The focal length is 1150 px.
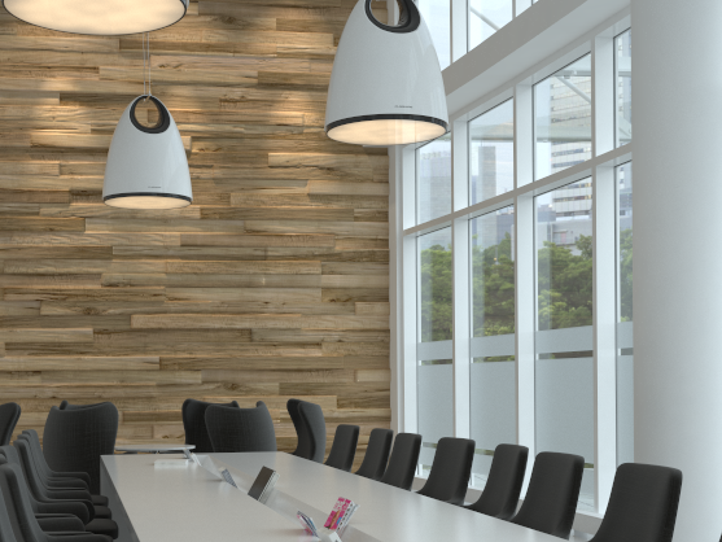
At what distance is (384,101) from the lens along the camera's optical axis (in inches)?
313

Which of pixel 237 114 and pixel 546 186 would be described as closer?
pixel 546 186

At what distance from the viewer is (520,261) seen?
1144cm

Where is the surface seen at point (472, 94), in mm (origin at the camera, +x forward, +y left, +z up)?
(12244, -1140, 1812)

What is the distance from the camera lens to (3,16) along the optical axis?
1395cm

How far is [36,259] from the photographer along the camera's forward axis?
1376cm

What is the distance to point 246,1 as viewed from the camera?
1461 cm

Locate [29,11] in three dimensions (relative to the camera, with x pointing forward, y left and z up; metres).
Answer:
(5.52, 1.58, 1.23)

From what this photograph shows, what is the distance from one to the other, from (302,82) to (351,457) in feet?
22.6

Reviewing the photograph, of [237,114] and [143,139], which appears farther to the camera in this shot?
[237,114]

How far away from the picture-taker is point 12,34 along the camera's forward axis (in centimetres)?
1396

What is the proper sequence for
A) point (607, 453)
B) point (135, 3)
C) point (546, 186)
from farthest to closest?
point (546, 186) → point (607, 453) → point (135, 3)

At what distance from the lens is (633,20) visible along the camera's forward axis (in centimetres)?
787

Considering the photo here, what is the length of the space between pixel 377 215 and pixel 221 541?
35.6 feet

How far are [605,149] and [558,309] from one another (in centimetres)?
167

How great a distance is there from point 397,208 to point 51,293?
4.39m

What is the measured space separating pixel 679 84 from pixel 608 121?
2.51 m

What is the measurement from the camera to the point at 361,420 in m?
14.4

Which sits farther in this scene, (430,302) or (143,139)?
(430,302)

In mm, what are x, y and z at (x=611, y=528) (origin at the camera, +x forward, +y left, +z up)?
(4698, -1023, -1053)

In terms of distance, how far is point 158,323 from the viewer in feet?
45.8

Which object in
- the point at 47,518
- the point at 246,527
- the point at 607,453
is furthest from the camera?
the point at 607,453

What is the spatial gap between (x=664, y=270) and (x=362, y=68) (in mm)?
2425
